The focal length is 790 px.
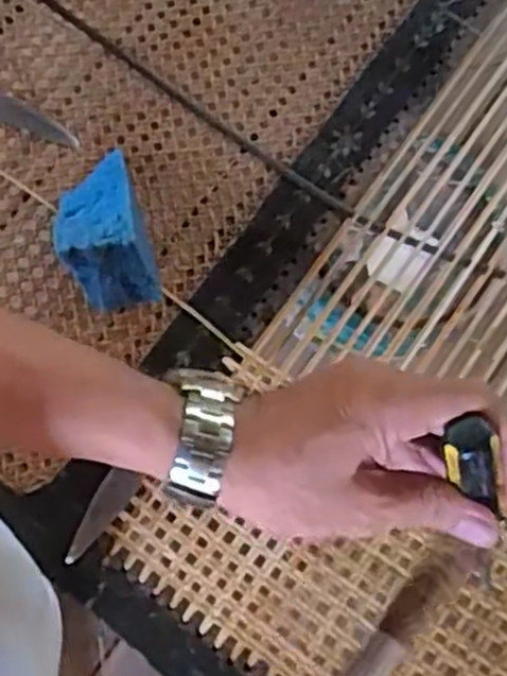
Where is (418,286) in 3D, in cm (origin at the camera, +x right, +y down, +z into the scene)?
(11.4, -3.9, 57.3)

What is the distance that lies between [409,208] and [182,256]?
0.562 ft

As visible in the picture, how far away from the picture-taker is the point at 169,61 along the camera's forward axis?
1.911 ft

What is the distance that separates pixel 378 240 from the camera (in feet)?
1.920

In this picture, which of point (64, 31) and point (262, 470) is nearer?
point (262, 470)

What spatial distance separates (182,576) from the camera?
0.526m

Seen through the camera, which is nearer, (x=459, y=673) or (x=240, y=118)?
(x=459, y=673)

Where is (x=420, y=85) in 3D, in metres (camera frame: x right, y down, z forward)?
(0.127, -0.197, 0.615)

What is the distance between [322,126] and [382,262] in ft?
0.374

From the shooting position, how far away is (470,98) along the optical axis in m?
0.617

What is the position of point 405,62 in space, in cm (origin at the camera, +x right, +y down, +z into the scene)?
(11.7, -21.6, 61.6)

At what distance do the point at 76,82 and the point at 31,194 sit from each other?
92 mm

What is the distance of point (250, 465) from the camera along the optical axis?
0.352 meters

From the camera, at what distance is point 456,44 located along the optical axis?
2.059 ft

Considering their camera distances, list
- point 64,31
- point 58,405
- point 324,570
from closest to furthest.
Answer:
point 58,405, point 324,570, point 64,31

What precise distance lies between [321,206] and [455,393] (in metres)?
0.264

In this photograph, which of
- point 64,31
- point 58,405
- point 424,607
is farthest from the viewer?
point 64,31

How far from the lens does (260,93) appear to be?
1.946 ft

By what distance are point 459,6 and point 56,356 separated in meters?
0.464

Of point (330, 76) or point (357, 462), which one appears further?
point (330, 76)

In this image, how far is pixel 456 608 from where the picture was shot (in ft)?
1.578

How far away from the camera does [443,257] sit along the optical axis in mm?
572

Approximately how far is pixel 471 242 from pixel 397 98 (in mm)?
129
